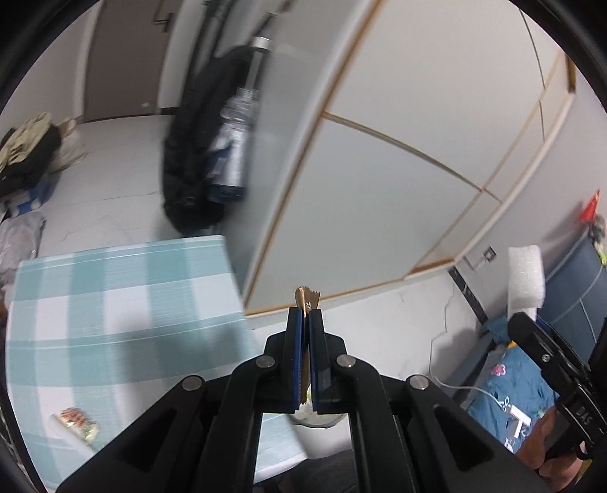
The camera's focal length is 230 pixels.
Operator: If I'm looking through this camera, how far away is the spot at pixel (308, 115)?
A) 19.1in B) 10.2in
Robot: B) 10.2in
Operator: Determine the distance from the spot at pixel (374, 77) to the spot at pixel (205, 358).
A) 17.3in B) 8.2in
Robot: A) 17.3in
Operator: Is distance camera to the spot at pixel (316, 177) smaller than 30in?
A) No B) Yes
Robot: B) Yes
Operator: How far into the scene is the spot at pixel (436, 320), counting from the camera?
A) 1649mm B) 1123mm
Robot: B) 1123mm
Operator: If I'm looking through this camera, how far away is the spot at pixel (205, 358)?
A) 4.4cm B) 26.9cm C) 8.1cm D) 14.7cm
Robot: B) 26.9cm
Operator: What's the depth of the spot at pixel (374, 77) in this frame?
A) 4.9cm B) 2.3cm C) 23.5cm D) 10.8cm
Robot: C) 23.5cm
